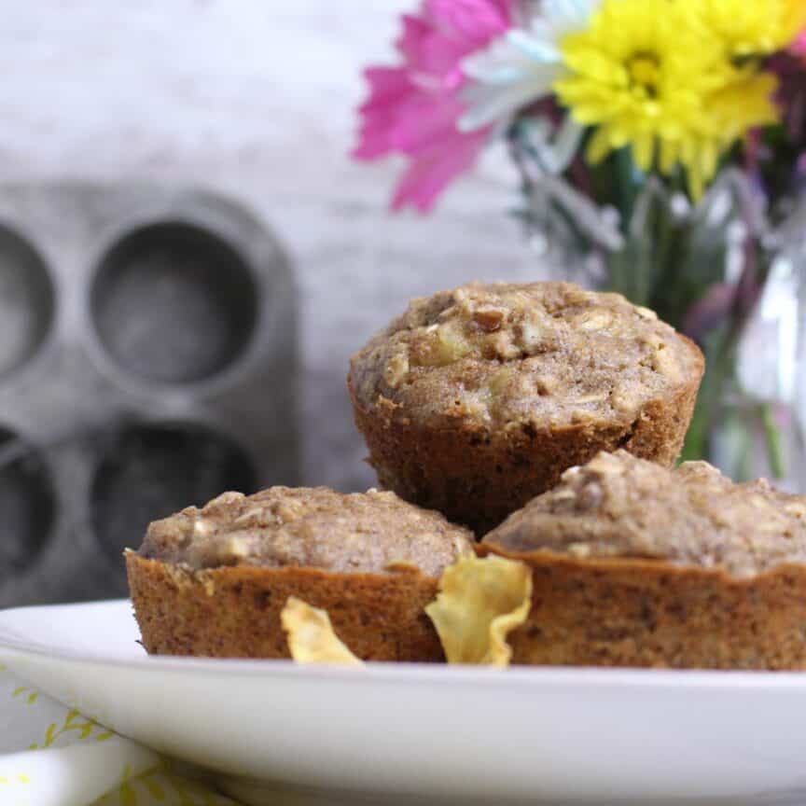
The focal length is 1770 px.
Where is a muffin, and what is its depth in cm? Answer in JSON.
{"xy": [518, 392], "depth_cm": 34.4}
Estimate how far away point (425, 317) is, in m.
0.37
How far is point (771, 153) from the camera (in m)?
0.49
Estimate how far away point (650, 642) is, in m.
0.30
